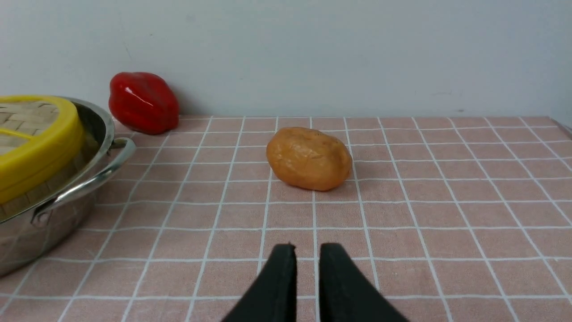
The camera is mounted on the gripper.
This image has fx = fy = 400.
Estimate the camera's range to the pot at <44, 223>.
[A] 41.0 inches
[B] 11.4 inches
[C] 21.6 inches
[B] 11.4 inches
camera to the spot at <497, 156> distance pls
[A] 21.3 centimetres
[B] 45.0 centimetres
[B] 45.0 centimetres
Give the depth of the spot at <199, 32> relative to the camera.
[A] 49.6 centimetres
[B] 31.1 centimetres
[A] 49.6 centimetres
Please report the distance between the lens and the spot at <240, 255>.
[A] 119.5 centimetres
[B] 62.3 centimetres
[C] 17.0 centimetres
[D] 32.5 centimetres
[D] 32.5 centimetres
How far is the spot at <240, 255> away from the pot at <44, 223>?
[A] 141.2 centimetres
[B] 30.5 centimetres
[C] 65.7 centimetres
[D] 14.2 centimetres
[D] 14.2 centimetres
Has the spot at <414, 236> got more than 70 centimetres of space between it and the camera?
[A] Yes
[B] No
[B] No
